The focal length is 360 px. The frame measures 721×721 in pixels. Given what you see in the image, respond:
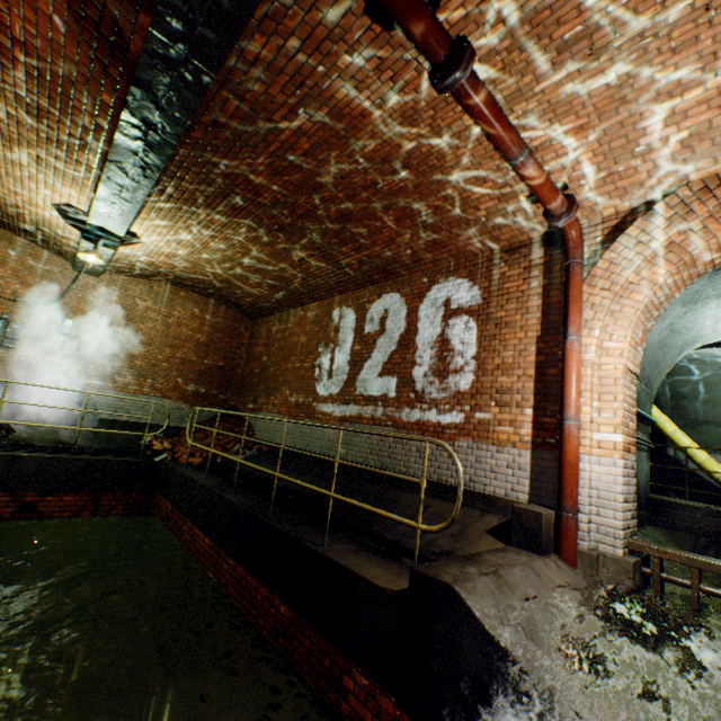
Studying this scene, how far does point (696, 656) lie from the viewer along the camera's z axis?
285cm

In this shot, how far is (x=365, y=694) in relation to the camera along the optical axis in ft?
10.1

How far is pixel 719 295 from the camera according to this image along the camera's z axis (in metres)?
6.34

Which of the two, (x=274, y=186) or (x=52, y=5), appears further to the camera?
(x=274, y=186)

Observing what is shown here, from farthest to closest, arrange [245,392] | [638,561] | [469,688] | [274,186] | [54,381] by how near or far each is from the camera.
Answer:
[245,392] → [54,381] → [274,186] → [638,561] → [469,688]

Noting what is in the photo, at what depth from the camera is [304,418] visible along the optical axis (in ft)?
28.5

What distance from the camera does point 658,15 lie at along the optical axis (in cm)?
282

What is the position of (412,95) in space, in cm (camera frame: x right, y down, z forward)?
(54, -275, 374)

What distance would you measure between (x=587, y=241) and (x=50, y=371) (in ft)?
37.7

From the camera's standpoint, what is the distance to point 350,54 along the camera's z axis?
10.8 ft

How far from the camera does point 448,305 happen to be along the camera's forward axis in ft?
20.5

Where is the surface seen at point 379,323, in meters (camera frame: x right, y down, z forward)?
(0.39, -0.76, 7.49)

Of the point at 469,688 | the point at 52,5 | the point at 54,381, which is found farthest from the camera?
the point at 54,381

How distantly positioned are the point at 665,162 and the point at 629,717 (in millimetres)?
4891

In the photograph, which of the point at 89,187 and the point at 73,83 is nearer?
the point at 73,83

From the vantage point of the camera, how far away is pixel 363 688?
312 cm

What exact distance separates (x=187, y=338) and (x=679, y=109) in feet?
37.2

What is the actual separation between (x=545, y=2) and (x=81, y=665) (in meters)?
12.2

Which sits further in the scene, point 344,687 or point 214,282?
point 214,282

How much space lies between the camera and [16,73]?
13.3ft

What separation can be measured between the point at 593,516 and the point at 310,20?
18.4 feet

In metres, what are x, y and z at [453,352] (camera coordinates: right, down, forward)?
(1.54, -0.14, 5.96)

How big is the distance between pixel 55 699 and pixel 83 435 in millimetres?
5058
